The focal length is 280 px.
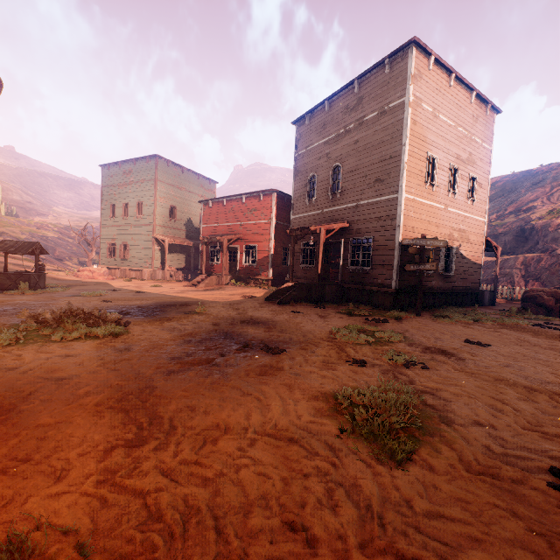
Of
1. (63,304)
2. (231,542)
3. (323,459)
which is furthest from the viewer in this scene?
(63,304)

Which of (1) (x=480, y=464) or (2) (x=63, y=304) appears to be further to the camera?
(2) (x=63, y=304)

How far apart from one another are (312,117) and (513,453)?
712 inches

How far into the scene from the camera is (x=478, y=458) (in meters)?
2.72

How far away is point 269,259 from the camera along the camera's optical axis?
1981 centimetres

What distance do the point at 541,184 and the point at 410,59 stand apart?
43.7m

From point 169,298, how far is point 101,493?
1125cm

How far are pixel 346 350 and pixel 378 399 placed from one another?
272 centimetres

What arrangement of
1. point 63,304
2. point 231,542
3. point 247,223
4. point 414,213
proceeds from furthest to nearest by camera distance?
point 247,223 → point 414,213 → point 63,304 → point 231,542

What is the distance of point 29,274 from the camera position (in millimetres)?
13266

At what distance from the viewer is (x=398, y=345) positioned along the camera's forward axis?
22.7ft

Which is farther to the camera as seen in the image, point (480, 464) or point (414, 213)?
point (414, 213)

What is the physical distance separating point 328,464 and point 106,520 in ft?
5.65

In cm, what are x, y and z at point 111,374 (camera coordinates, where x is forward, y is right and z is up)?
(425, -255, -143)

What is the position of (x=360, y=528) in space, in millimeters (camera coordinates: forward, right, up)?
(1917, 554, -1704)

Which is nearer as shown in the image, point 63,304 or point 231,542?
point 231,542

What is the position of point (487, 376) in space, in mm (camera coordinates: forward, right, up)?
(5055, 3752, -1745)

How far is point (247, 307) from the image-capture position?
1141 centimetres

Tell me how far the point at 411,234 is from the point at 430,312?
3516 mm

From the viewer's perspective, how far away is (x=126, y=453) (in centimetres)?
252

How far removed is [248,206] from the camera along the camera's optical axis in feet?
69.3

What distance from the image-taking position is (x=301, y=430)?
10.1ft

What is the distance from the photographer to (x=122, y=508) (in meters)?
1.98
